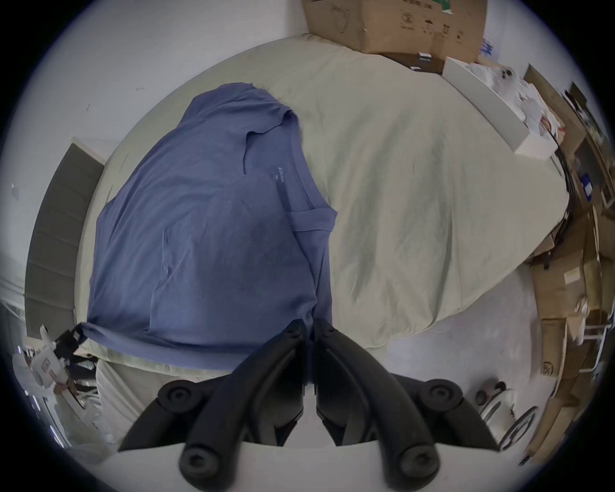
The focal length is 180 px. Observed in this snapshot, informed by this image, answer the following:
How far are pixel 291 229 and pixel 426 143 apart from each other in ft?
0.702

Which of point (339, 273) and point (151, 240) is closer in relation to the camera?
point (339, 273)

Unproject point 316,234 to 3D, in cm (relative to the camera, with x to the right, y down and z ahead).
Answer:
(0.9, -1.1, 16.8)

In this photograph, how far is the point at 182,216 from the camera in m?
0.190

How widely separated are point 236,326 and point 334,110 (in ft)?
1.024

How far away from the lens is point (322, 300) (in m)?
0.156

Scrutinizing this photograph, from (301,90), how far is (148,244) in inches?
14.19

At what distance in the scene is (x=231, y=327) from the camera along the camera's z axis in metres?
0.154

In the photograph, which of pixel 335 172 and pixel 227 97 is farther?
pixel 227 97

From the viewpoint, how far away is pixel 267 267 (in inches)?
6.52

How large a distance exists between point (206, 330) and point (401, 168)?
10.91 inches

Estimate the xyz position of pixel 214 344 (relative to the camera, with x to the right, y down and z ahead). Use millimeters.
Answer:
(-95, 100, 154)

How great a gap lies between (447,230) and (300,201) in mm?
160

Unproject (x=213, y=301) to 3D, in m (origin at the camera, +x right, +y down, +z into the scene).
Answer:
(-0.094, 0.055, 0.161)

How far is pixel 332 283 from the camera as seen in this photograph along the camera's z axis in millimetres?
163

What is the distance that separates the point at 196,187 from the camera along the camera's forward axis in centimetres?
19.6

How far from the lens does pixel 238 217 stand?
0.586 ft

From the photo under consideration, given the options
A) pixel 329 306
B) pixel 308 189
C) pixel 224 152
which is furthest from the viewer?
pixel 224 152

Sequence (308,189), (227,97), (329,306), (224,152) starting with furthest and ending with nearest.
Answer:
(227,97), (224,152), (308,189), (329,306)

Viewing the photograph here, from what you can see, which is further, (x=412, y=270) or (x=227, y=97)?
(x=227, y=97)

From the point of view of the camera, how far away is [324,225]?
0.168 meters

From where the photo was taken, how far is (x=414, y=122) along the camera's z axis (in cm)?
19.9

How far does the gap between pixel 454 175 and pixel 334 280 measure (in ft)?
0.653
